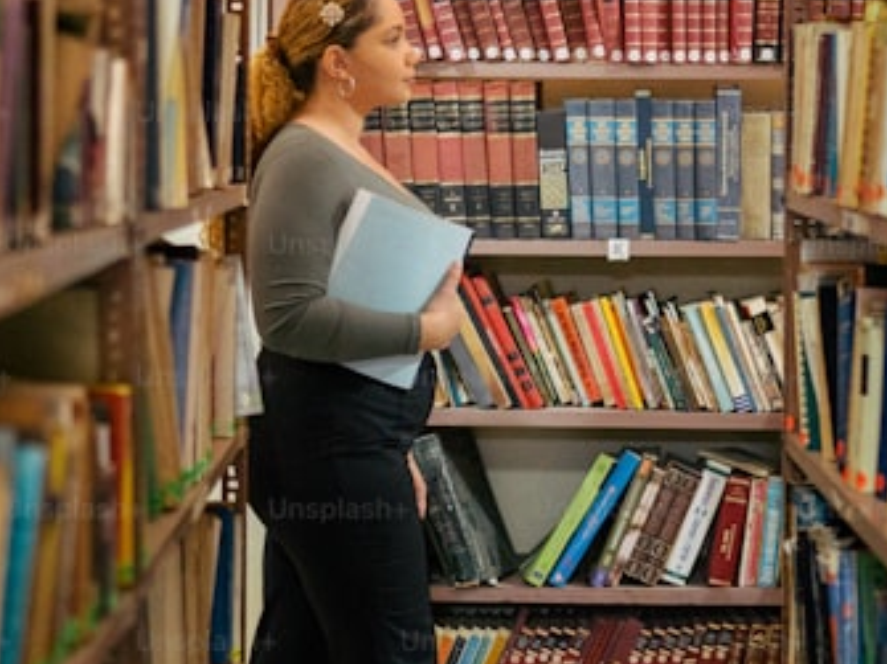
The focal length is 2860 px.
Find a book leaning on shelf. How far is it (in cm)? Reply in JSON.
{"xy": [462, 511], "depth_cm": 463.1}
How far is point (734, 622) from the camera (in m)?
4.649
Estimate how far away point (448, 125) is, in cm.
461.8
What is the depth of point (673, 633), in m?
4.628
